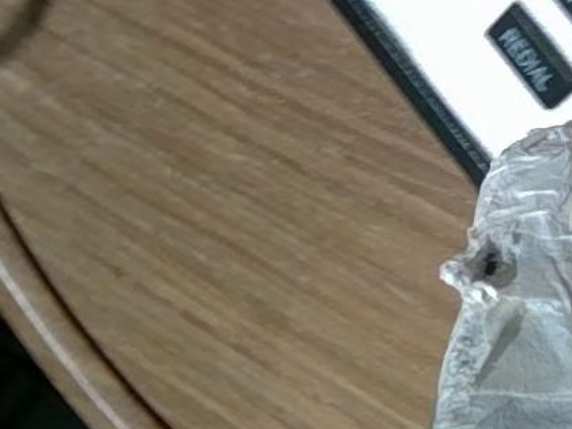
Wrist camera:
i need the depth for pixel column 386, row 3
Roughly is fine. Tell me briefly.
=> Roughly 14 centimeters.
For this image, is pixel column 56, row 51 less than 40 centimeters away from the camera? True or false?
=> True
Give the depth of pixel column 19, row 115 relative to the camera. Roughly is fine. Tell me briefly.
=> Estimated at 26 centimeters.
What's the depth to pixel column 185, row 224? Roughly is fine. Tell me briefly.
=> Around 23 centimeters.
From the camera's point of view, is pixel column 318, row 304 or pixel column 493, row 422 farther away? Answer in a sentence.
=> I think pixel column 318, row 304.
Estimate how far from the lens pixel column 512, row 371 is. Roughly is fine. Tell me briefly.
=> Maybe 9 centimeters.
